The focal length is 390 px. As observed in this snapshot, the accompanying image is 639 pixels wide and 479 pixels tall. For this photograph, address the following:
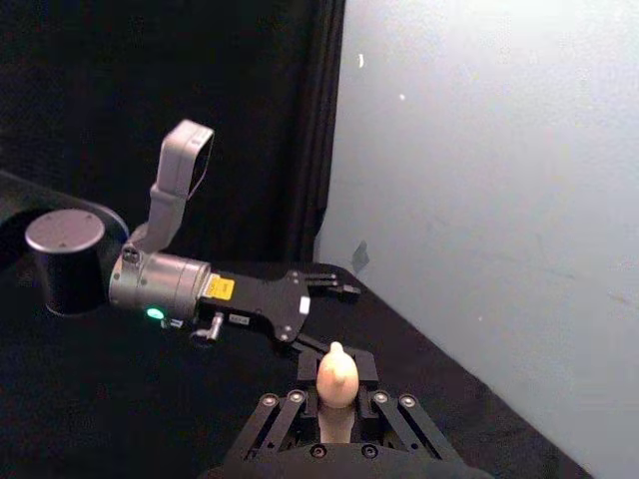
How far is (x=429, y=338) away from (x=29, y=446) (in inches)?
20.31

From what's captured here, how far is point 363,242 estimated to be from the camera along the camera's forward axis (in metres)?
0.817

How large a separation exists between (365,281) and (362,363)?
66.5cm

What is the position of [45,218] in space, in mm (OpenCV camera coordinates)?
(-233, -19, 335)

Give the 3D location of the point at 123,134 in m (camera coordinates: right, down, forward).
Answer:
(-0.403, -0.220, 0.813)

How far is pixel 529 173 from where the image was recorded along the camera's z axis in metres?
0.467

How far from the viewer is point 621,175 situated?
0.376m

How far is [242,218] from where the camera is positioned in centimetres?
96.7

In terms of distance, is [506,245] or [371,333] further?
[371,333]

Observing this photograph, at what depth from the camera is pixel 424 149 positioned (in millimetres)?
643

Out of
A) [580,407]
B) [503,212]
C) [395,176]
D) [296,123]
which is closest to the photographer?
[580,407]

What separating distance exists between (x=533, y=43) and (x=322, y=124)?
0.538 meters

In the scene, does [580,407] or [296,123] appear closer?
[580,407]

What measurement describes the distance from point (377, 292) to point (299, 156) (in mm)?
395

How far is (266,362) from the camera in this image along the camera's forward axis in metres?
0.492

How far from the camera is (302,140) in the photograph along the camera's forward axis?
94.6 centimetres

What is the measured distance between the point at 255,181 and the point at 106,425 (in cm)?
67.2

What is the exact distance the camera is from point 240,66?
0.869 meters

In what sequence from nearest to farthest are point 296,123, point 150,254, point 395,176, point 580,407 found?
point 150,254 → point 580,407 → point 395,176 → point 296,123

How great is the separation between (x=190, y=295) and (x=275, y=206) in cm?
67.0

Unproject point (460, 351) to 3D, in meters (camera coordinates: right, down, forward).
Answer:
(0.207, 0.161, 0.564)

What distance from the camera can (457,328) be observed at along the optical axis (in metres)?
0.571
